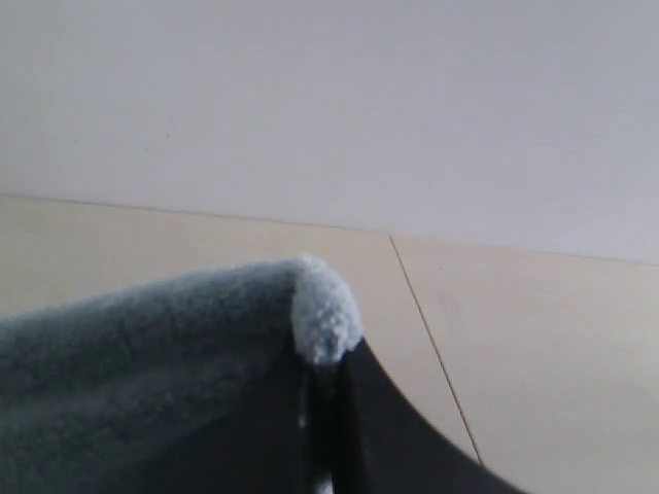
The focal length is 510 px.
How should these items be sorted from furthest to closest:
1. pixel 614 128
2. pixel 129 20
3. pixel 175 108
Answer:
pixel 614 128 → pixel 175 108 → pixel 129 20

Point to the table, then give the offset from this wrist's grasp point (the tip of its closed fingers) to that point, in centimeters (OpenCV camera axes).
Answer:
(535, 351), offset (28.5, 13.9, 57.8)

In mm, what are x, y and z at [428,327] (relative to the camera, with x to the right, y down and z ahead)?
(136, 136, 680)

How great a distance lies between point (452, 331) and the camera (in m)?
0.685

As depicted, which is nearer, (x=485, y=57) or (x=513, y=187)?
(x=485, y=57)

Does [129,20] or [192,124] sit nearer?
[129,20]

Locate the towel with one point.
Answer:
(324,314)

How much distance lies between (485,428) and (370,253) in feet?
0.967

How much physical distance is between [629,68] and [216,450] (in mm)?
783

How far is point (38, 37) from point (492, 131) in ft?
1.849

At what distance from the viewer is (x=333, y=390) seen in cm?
9.8

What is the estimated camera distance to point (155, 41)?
21.74 inches

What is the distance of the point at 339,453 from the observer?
3.59 inches

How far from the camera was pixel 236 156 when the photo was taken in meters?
0.671

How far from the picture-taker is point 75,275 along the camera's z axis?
0.592 meters

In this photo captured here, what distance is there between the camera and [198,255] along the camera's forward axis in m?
0.670

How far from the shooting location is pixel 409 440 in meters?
0.072

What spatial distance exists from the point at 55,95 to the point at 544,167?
26.24 inches

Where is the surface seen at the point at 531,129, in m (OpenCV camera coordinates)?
(0.290, -0.138, 0.724)
